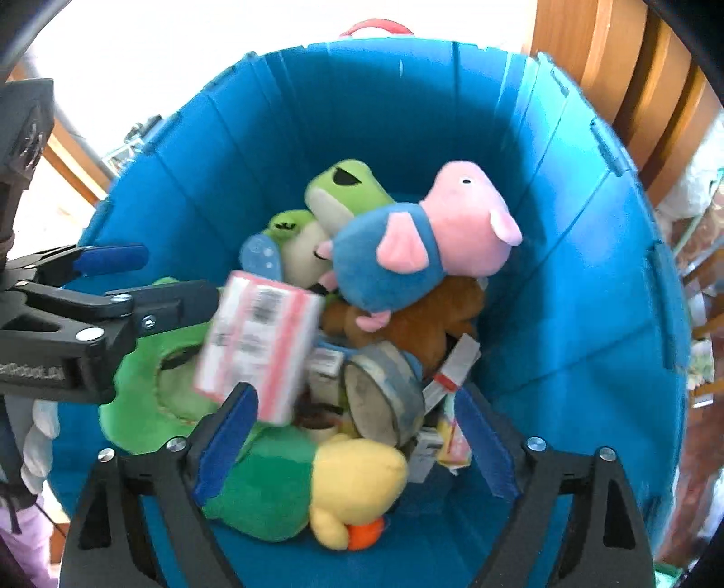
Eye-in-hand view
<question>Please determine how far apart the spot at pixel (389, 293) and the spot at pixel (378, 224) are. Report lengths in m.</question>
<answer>0.063 meters</answer>
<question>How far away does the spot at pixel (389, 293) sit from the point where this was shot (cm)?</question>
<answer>24.9 centimeters</answer>
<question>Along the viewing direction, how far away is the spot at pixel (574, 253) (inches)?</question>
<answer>6.2 inches</answer>
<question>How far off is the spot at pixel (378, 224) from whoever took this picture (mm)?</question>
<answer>238 millimeters</answer>
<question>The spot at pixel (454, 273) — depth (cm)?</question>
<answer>25.7 centimeters</answer>
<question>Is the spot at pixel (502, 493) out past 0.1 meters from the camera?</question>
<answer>no</answer>
